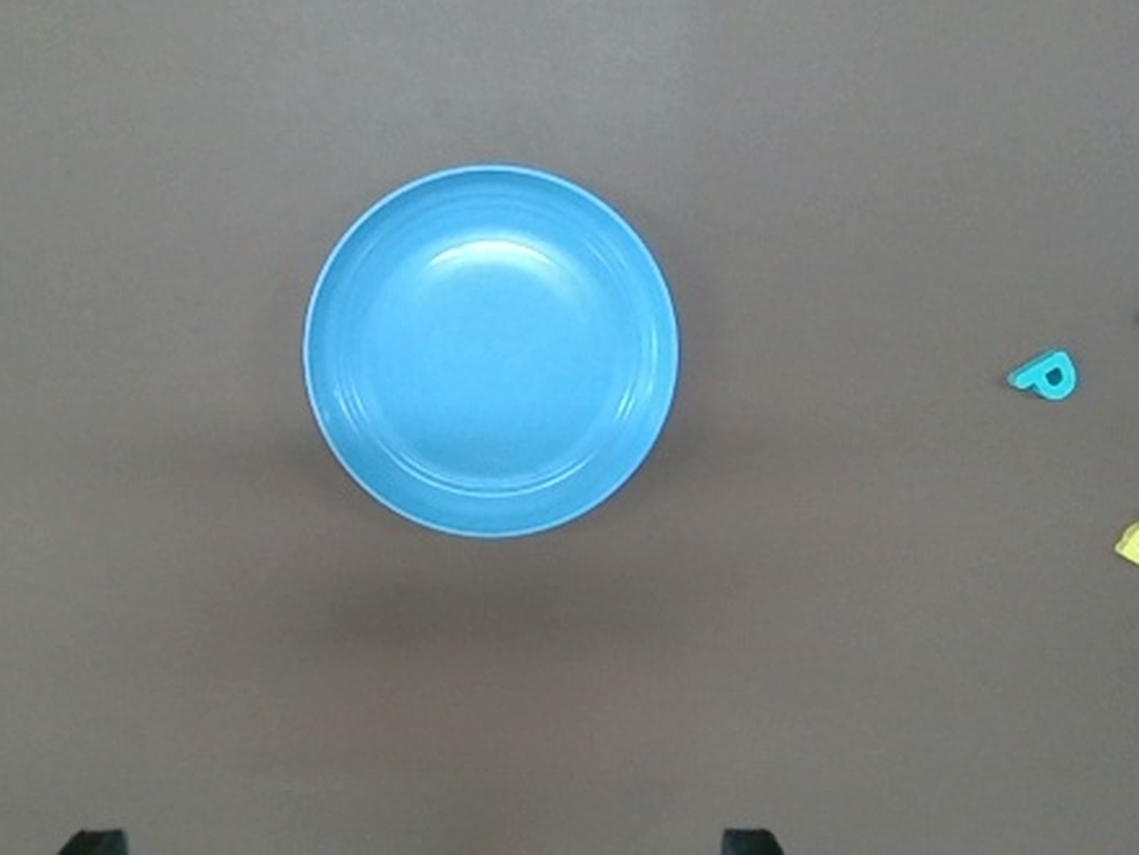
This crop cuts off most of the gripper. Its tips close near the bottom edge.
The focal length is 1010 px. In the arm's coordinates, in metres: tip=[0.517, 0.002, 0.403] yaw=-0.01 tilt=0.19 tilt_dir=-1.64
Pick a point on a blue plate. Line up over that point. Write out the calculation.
Blue plate: at (493, 338)
Spot straight below the gripper: (480, 381)
Offset right in the picture ≈ 0.007 m
Offset up in the picture ≈ 0.024 m
Picture right, in the arm's axes = (cos(yaw), sin(yaw)) = (cos(-0.01), sin(-0.01)) = (1.000, -0.010)
Picture up, in the arm's axes = (-sin(yaw), cos(yaw)) = (0.010, 1.000)
Move = offset right * picture right + offset up * picture up = 0.007 * (1.000, -0.010) + 0.024 * (0.010, 1.000) = (0.007, 0.024) m
Target = tip + move = (0.517, 0.002) + (0.007, 0.024) = (0.524, 0.026) m
Length of the move = sqrt(0.007^2 + 0.024^2) = 0.025 m
Lined up to begin with (within 0.02 m)? 0.025 >= 0.02, so no
